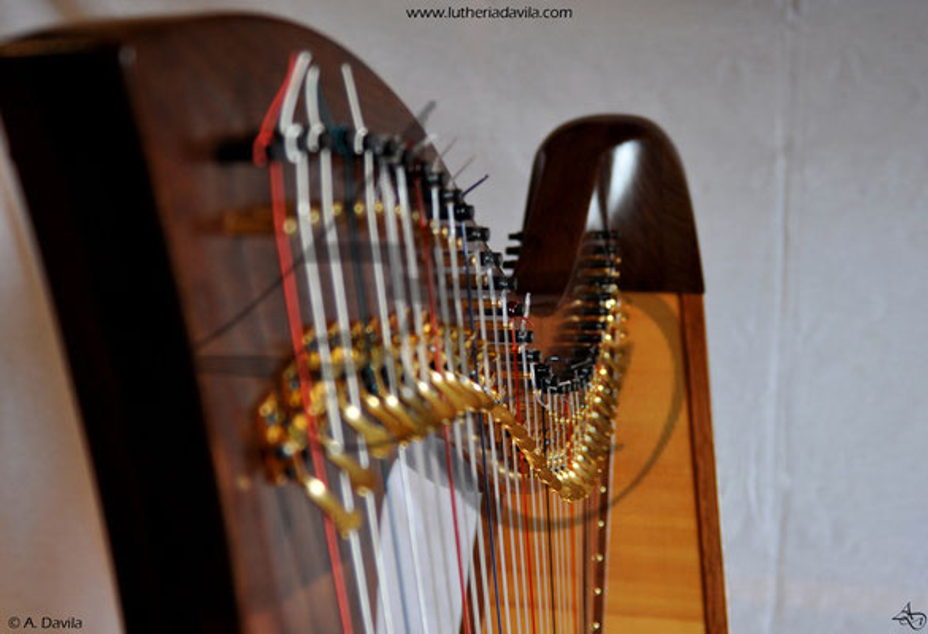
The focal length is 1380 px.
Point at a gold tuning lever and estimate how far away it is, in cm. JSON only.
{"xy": [327, 501], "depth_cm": 57.0}
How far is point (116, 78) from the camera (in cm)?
51.1
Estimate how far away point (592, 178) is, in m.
1.082
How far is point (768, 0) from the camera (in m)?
1.591
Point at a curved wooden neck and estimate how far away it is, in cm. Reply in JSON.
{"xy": [611, 200], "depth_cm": 111.9}
